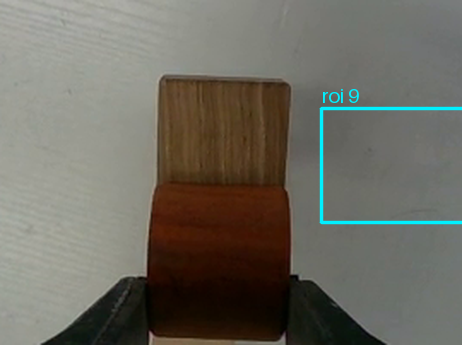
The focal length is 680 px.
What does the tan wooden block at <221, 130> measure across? around 1.2 inches
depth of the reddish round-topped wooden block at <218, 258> around 5.6 inches
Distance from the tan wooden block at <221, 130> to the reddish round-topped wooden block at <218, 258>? around 1.2 inches
